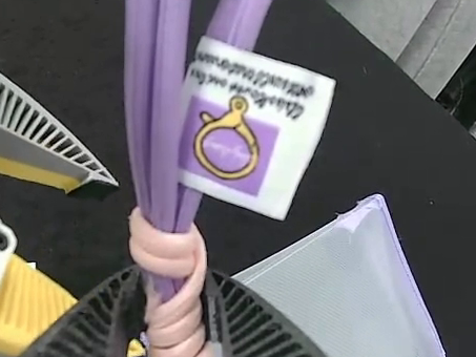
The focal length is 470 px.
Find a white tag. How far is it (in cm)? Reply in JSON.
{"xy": [250, 120], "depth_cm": 9.5}
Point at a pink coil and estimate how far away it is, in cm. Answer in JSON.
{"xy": [178, 344], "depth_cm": 12.0}
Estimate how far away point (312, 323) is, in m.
0.285
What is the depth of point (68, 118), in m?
0.295
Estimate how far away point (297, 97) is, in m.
0.092
